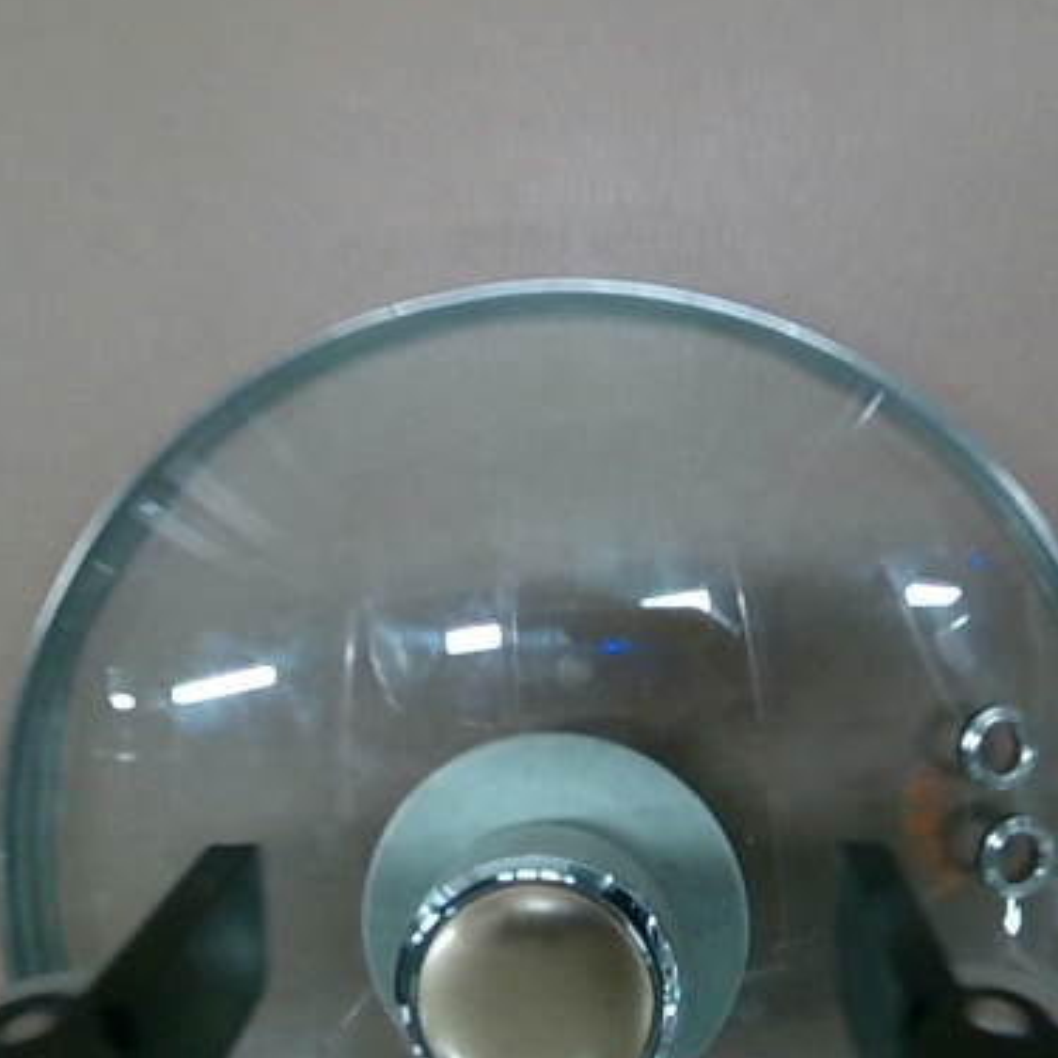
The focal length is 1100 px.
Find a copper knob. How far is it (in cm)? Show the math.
Location: (540, 997)
Endpoints: (428, 948), (645, 1056)
Span in the image = sqrt((645 - 428)^2 + (1056 - 948)^2) = 242 px
True span ≈ 3.8 cm
Distance from the camera = focal length * true span / span in the image = 1100 * 3.8 / 242 = 17.3 cm
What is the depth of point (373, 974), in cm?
18.5
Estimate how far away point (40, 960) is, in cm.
22.7
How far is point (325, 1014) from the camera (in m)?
0.229
